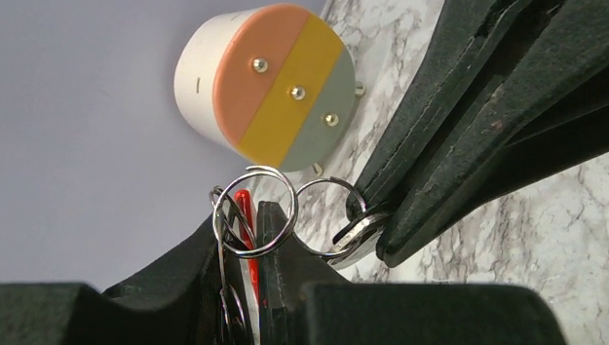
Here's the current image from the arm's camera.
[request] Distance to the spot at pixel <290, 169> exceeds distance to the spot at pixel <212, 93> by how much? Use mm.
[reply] 97
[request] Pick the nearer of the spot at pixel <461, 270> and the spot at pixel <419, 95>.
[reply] spot at pixel <419, 95>
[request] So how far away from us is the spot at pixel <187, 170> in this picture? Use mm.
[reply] 737
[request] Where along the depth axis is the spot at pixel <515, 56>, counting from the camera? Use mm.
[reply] 89
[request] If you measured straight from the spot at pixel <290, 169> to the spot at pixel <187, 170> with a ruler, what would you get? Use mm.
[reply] 208
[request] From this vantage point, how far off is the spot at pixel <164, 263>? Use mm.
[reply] 87
